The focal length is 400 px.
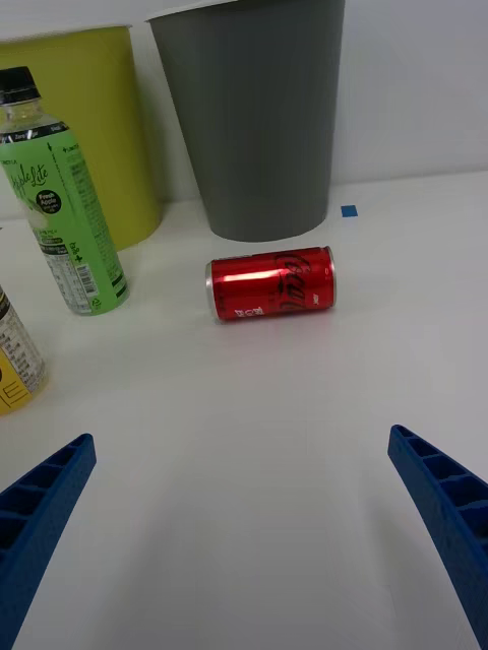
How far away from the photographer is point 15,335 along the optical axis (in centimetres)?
28.2

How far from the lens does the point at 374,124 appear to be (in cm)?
54.2

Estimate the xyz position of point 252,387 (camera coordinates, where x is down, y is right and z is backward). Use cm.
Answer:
(4.4, 0.7, -28.6)

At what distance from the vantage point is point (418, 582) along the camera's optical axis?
0.177 m

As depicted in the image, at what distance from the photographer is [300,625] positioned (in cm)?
17.0

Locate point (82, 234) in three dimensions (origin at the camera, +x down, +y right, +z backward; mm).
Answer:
(-80, -139, -345)

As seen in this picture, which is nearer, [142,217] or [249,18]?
[249,18]

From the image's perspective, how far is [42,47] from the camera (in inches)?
13.86

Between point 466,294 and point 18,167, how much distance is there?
1.247 ft

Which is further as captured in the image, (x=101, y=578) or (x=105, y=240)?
(x=105, y=240)

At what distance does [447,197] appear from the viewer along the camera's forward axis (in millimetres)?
511

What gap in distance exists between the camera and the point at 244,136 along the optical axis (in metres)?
0.401

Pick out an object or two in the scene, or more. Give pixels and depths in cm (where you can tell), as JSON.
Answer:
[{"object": "red can", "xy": [269, 283], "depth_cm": 32.2}, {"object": "light green bin", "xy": [93, 121], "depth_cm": 41.3}, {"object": "gray bin", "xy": [257, 113], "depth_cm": 38.5}, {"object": "green plastic bottle", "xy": [64, 208], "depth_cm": 32.8}, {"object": "yellow-orange bottle", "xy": [14, 355]}]

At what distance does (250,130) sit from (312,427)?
0.981 feet

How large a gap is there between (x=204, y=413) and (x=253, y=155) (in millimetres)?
278

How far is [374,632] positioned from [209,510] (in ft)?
0.307

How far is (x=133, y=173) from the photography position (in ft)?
1.572

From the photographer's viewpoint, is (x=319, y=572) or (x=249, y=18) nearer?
(x=319, y=572)
